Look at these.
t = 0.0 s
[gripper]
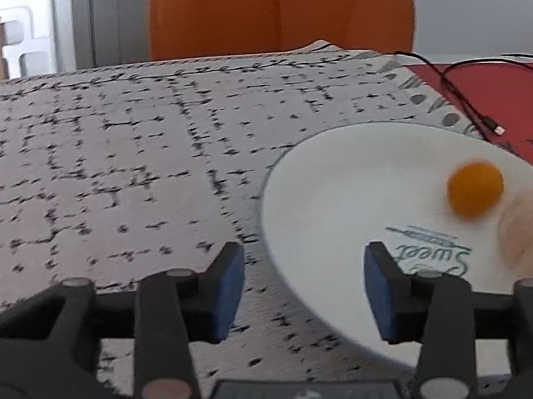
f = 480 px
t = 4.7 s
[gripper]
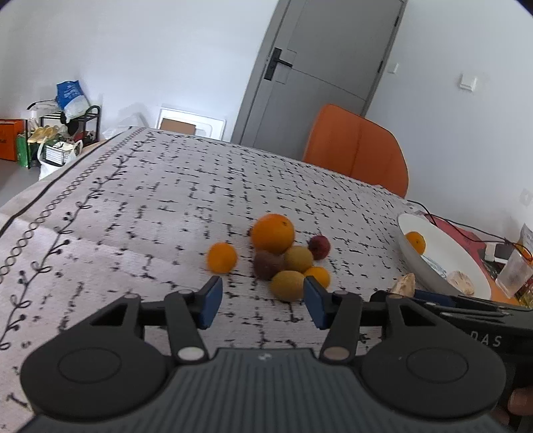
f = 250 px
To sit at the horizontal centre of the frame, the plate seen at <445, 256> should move left.
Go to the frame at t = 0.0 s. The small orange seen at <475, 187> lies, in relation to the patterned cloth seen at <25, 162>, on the right side of it in the image.
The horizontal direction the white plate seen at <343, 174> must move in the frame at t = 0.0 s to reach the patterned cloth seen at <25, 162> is left.
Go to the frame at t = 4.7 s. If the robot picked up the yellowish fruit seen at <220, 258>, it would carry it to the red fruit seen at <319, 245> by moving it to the right in the frame.
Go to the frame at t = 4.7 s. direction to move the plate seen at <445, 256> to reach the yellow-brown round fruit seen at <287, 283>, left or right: left
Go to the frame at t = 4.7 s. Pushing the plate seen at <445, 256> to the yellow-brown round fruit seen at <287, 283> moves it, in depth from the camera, closer
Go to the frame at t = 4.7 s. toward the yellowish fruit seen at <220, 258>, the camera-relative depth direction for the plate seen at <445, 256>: closer
